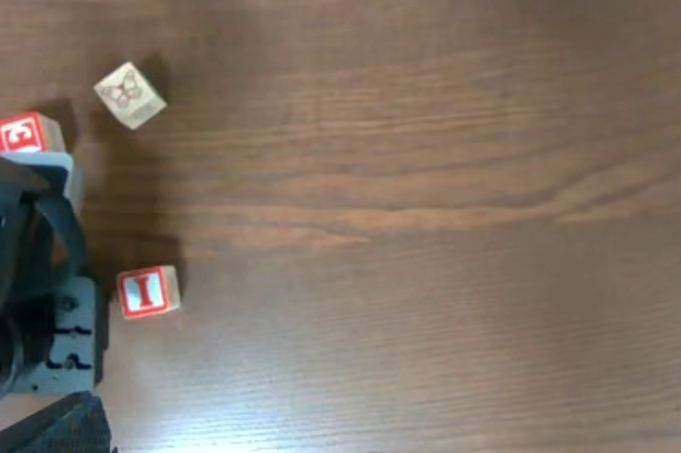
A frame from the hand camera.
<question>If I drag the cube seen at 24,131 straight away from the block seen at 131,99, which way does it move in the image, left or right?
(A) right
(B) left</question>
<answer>B</answer>
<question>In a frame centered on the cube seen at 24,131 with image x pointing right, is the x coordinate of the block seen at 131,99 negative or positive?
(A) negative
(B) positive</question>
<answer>B</answer>
